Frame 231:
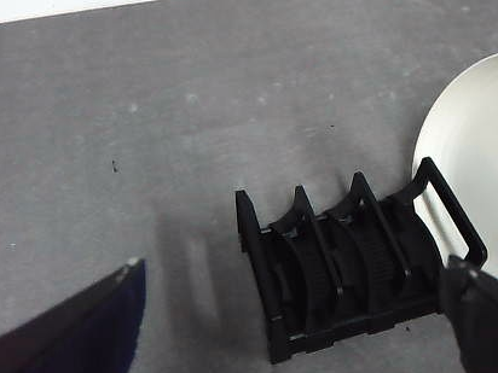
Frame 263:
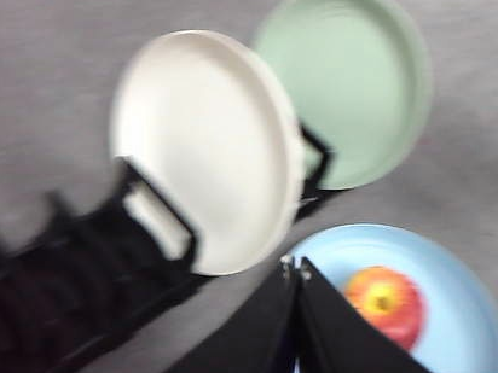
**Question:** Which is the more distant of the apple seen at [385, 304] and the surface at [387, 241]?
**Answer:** surface at [387, 241]

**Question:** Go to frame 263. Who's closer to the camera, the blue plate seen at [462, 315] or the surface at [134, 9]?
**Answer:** blue plate seen at [462, 315]

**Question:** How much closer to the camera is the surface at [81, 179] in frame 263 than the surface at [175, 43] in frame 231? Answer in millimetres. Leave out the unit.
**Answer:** 151

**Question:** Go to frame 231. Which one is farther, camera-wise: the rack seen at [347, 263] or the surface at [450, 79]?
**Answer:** surface at [450, 79]

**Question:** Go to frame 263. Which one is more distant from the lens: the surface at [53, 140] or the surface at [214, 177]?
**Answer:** surface at [53, 140]

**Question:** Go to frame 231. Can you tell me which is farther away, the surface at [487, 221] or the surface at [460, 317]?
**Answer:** surface at [487, 221]

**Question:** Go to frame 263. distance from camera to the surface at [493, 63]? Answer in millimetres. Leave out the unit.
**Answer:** 757

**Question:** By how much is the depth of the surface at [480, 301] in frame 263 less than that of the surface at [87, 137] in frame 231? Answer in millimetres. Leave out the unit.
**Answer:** 128

